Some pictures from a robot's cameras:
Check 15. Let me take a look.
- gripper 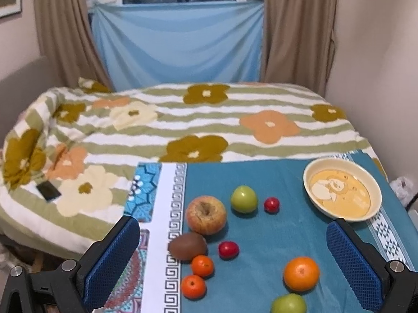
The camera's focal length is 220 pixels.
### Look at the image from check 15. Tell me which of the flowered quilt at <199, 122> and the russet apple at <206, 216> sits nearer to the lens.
The russet apple

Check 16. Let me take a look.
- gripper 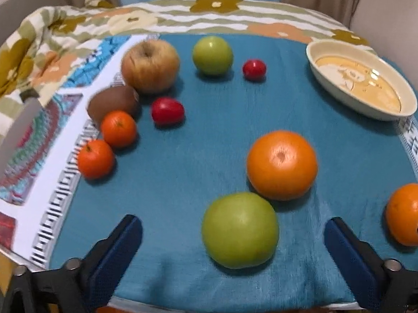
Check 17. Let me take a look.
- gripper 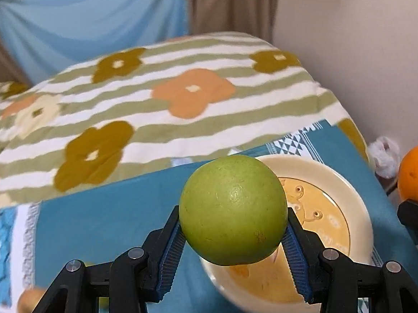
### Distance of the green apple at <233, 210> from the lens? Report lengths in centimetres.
Around 8.0 cm

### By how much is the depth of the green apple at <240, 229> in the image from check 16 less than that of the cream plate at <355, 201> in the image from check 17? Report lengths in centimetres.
11.8 cm

